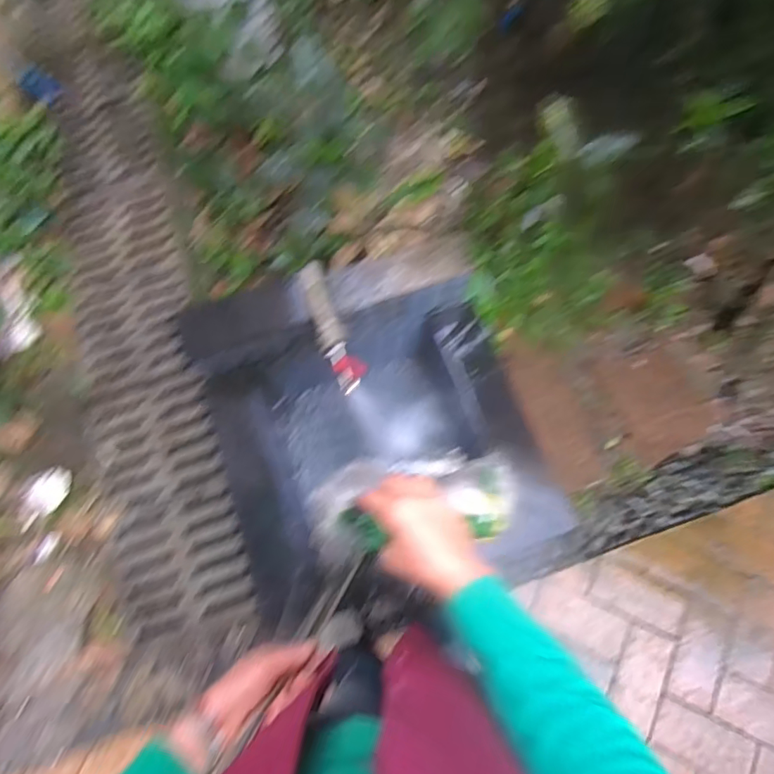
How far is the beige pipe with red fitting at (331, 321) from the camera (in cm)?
87.7
